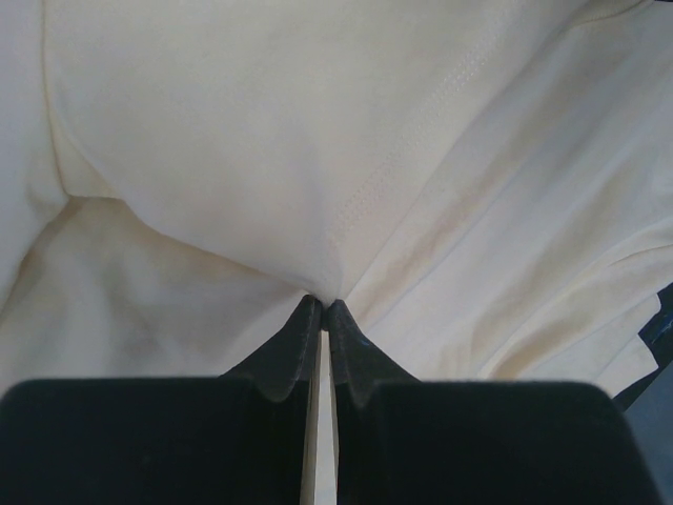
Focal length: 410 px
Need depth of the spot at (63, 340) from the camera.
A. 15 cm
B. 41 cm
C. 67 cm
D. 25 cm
A.

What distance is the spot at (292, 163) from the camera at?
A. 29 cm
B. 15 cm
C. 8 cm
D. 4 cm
B.

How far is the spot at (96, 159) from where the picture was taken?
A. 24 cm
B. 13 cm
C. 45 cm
B.

